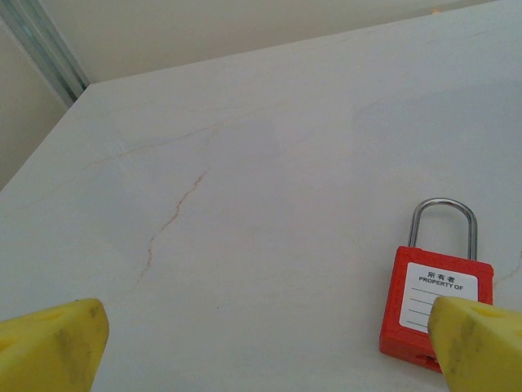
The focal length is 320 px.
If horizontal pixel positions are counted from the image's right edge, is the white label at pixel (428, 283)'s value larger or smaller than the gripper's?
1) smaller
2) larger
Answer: 1
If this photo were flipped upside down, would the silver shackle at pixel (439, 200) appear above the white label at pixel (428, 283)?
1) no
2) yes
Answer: 1
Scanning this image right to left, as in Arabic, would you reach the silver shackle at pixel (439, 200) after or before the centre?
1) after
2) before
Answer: 2
